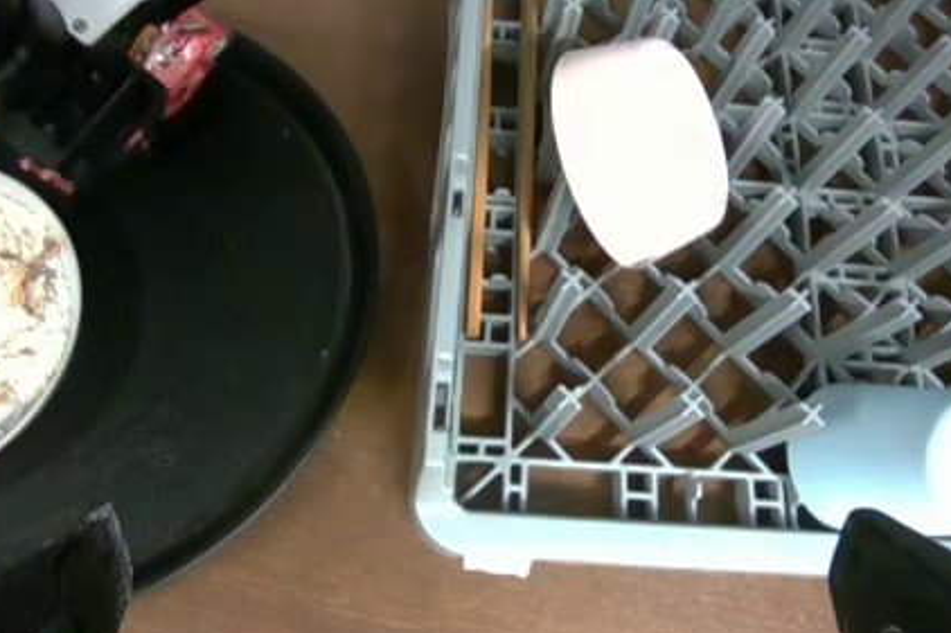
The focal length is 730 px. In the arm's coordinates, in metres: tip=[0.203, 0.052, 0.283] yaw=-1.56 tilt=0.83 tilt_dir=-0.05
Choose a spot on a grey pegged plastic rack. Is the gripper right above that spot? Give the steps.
Grey pegged plastic rack: pixel (447, 325)
Going straight down, the gripper lands at: (426, 570)
Gap right in the image ≈ 0.003 m
Gap up in the image ≈ 0.095 m
Image right, in the arm's axes = (cos(yaw), sin(yaw)) = (cos(-1.56), sin(-1.56)) = (0.011, -1.000)
Image up, in the arm's axes = (-sin(yaw), cos(yaw)) = (1.000, 0.011)
Move = gap right × image right + gap up × image up = 0.003 × (0.011, -1.000) + 0.095 × (1.000, 0.011) = (0.095, -0.002) m
Target = tip + move = (0.203, 0.052) + (0.095, -0.002) = (0.298, 0.050) m
Distance to move = √(0.095² + (-0.002)²) = 0.095 m
Lined up (within 0.02 m)? 0.095 ≥ 0.02, so no
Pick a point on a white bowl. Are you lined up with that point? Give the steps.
White bowl: pixel (638, 149)
Going straight down, the gripper lands at: (426, 570)
Gap right in the image ≈ 0.090 m
Gap up in the image ≈ 0.182 m
Image right, in the arm's axes = (cos(yaw), sin(yaw)) = (cos(-1.56), sin(-1.56)) = (0.011, -1.000)
Image up, in the arm's axes = (-sin(yaw), cos(yaw)) = (1.000, 0.011)
Move = gap right × image right + gap up × image up = 0.090 × (0.011, -1.000) + 0.182 × (1.000, 0.011) = (0.183, -0.088) m
Target = tip + move = (0.203, 0.052) + (0.183, -0.088) = (0.386, -0.036) m
Distance to move = √(0.183² + (-0.088)²) = 0.203 m
Lined up (within 0.02 m)? 0.203 ≥ 0.02, so no
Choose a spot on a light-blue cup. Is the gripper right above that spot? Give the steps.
Light-blue cup: pixel (916, 462)
Going straight down, the gripper lands at: (426, 570)
Gap right in the image ≈ 0.200 m
Gap up in the image ≈ 0.043 m
Image right, in the arm's axes = (cos(yaw), sin(yaw)) = (cos(-1.56), sin(-1.56)) = (0.011, -1.000)
Image up, in the arm's axes = (-sin(yaw), cos(yaw)) = (1.000, 0.011)
Move = gap right × image right + gap up × image up = 0.200 × (0.011, -1.000) + 0.043 × (1.000, 0.011) = (0.045, -0.200) m
Target = tip + move = (0.203, 0.052) + (0.045, -0.200) = (0.248, -0.148) m
Distance to move = √(0.045² + (-0.200)²) = 0.205 m
Lined up (within 0.02 m)? 0.205 ≥ 0.02, so no
